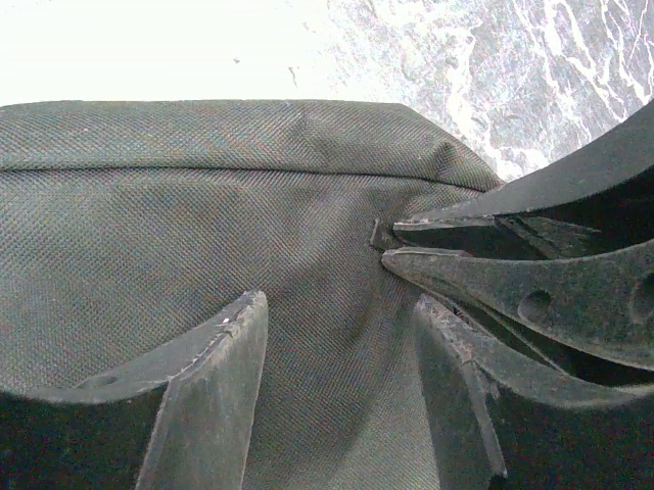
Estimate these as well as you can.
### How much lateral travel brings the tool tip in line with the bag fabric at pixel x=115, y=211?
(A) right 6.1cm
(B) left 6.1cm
B

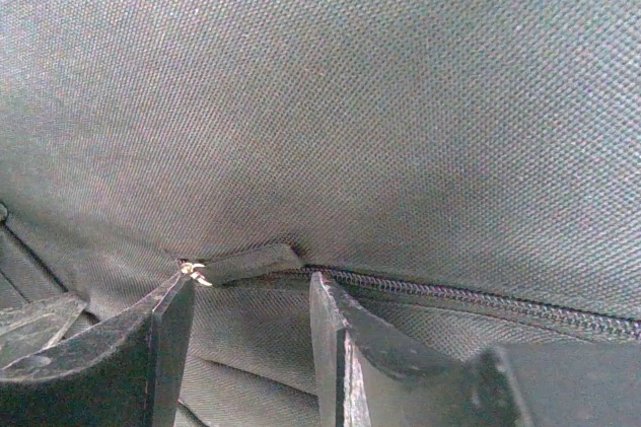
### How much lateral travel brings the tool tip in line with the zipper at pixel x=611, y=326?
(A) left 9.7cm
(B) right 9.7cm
B

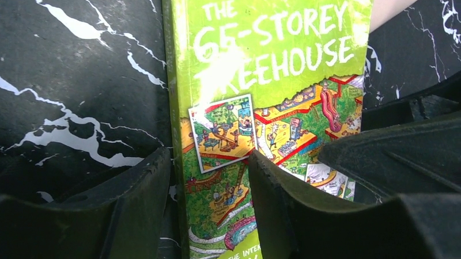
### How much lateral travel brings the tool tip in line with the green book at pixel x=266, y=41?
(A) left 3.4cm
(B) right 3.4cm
B

